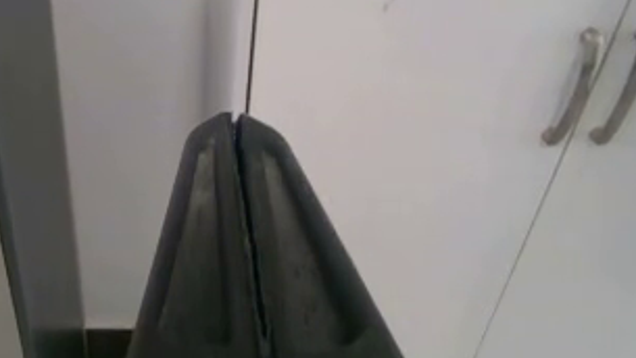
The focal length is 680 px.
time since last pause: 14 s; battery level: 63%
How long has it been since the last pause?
It has been 14 seconds since the last pause.

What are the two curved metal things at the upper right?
They are handles on the cabinet doors.

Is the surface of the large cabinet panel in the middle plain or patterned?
Plain, with no pattern

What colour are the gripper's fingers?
Dark grey or black

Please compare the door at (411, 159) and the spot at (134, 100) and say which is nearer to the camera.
the door at (411, 159)

